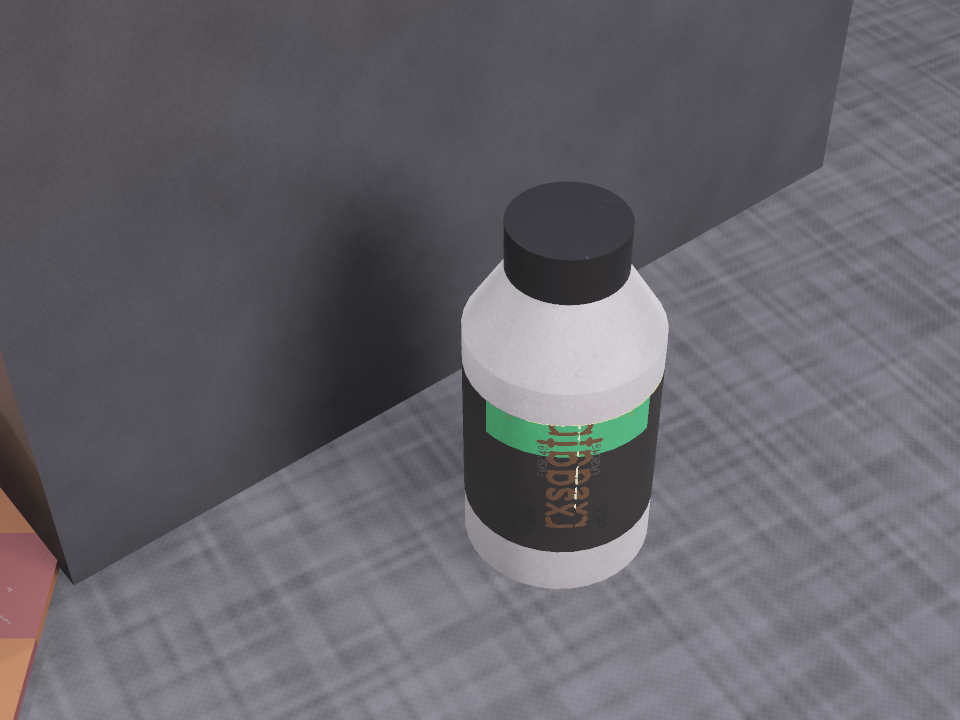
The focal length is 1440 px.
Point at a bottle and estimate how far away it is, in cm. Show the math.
Pixel: (562, 392)
Opposite edges: (462, 385), (662, 385)
Span in the image = 662 − 462 = 200 px
Actual span ≈ 4.9 cm
Depth = focal length × actual span / span in the image = 1440 × 4.9 / 200 = 35.3 cm
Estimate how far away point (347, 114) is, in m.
0.356
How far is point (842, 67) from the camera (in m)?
0.572
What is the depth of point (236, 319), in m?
0.369
